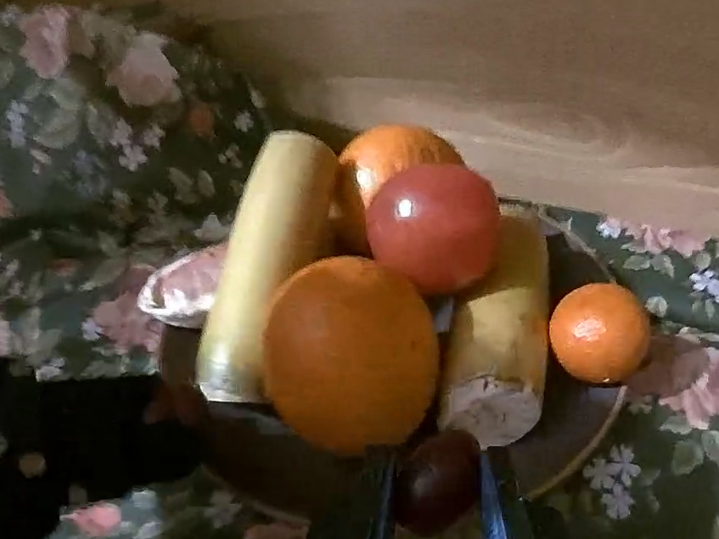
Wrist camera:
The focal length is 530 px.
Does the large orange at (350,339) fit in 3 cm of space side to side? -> Nope
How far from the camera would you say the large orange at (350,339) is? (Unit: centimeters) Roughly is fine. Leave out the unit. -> 14
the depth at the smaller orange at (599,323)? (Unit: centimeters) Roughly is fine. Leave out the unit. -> 17
